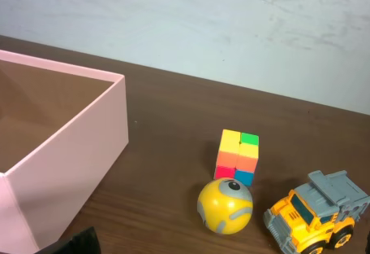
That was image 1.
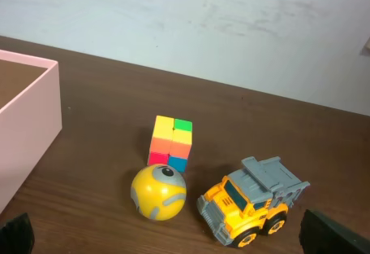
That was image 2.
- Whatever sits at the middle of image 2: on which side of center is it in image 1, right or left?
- right
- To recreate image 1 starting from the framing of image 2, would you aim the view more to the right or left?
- left
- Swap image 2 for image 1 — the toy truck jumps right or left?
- right
